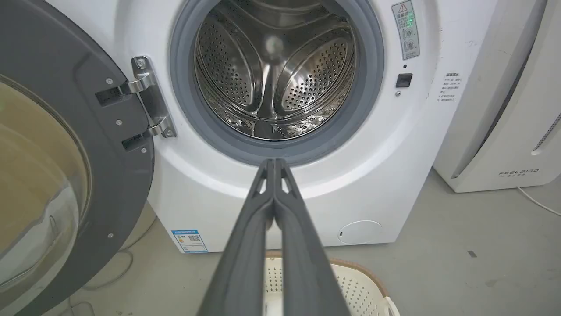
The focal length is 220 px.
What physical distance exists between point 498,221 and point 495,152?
0.230 metres

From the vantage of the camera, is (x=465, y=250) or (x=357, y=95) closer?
(x=357, y=95)

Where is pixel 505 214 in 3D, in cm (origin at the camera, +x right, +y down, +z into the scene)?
(74.9, 20.0, 66.2)

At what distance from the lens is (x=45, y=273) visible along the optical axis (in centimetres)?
23.9

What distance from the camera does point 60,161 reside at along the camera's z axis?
0.242 metres

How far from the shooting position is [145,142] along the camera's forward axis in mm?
343

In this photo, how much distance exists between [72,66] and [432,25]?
1.544 feet

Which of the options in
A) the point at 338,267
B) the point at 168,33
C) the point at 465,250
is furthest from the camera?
the point at 465,250

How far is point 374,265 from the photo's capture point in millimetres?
579

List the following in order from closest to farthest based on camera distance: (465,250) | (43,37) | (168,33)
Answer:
1. (43,37)
2. (168,33)
3. (465,250)

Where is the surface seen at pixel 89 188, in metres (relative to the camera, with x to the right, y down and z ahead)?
(-0.272, 0.049, 0.302)

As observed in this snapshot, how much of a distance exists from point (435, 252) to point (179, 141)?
0.730 m

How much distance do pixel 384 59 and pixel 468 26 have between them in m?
0.115

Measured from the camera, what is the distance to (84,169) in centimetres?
28.8

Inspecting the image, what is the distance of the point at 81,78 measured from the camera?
25.5 centimetres

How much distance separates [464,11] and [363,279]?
48.5cm

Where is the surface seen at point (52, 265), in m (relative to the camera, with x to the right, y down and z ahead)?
(-0.270, 0.134, 0.242)

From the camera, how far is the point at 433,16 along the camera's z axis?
0.922 feet

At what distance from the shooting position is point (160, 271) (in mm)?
605

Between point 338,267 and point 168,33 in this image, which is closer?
point 168,33

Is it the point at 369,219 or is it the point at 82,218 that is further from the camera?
the point at 369,219

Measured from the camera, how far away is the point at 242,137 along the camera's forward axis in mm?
491

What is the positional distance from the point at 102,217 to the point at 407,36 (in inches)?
21.35
